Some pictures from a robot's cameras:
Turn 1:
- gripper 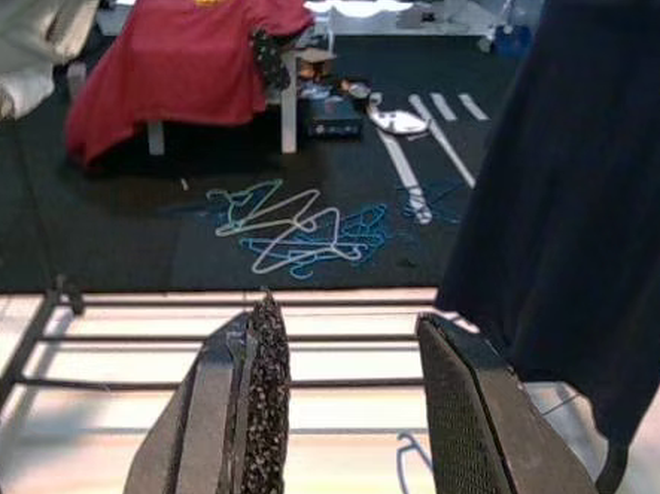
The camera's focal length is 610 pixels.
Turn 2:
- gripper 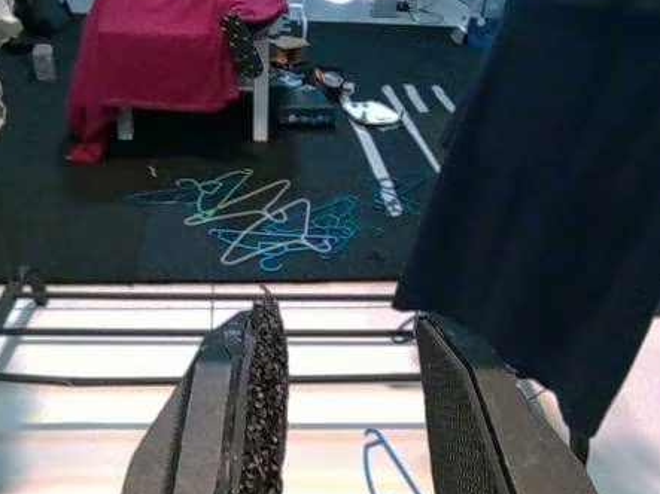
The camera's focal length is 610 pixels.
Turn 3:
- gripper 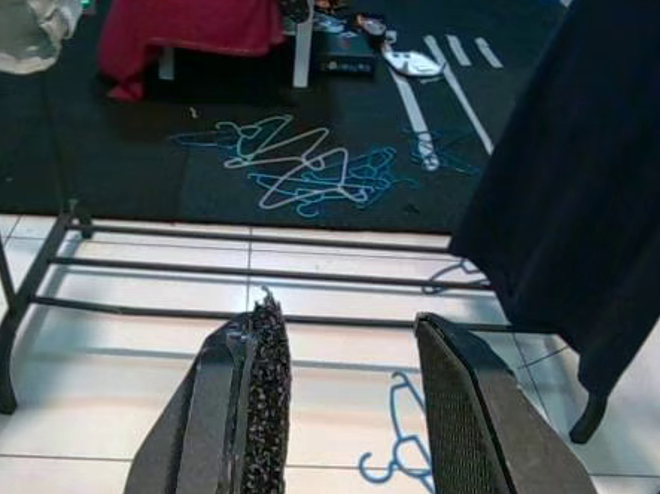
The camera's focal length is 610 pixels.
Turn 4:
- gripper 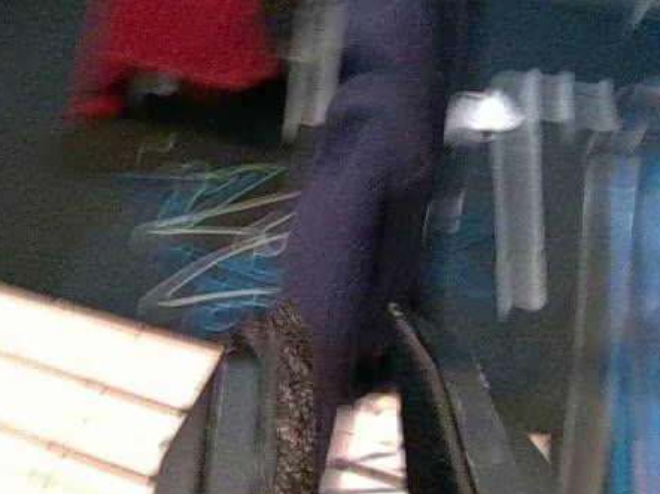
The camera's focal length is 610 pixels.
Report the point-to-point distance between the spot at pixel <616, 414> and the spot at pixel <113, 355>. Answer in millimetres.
~809 mm
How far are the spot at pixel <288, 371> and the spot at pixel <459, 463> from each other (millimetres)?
~25 mm
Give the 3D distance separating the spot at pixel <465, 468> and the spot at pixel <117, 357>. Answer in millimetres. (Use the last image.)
~981 mm
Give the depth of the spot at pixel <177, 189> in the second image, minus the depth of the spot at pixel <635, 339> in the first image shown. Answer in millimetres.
872 mm
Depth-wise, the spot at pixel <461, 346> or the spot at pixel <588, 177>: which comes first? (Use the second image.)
the spot at pixel <461, 346>
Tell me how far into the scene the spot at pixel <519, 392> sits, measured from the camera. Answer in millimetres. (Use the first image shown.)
~83 mm
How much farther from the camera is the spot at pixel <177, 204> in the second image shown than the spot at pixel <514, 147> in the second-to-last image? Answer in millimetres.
662 mm
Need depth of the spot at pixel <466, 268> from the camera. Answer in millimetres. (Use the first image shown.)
~927 mm
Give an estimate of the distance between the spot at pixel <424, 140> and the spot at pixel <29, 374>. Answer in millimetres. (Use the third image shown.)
~1212 mm
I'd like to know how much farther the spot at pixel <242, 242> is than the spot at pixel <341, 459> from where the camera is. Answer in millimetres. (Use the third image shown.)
~394 mm
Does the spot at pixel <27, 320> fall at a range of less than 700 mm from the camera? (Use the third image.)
no
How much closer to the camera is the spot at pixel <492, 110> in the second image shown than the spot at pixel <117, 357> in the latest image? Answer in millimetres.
184 mm
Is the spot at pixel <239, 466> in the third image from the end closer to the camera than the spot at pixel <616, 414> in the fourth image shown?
yes
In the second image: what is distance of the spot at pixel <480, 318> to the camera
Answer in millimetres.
~894 mm
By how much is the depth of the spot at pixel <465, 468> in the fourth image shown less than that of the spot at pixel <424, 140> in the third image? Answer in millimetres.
1684 mm
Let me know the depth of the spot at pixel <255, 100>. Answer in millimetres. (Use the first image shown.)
~1657 mm
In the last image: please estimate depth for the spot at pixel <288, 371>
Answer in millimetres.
~83 mm
